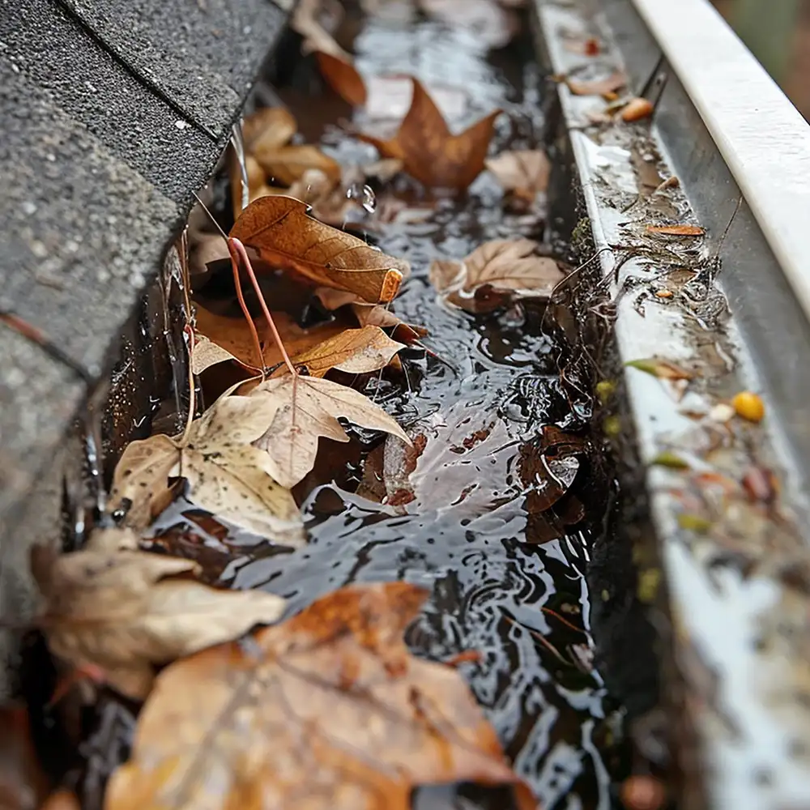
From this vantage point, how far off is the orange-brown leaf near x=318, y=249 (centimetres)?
around 44.7 centimetres

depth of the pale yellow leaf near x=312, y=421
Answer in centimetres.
around 39.8 centimetres

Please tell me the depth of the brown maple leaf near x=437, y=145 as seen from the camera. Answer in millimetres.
around 565 millimetres

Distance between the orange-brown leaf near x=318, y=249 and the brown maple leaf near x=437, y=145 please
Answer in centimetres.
around 14.1 centimetres

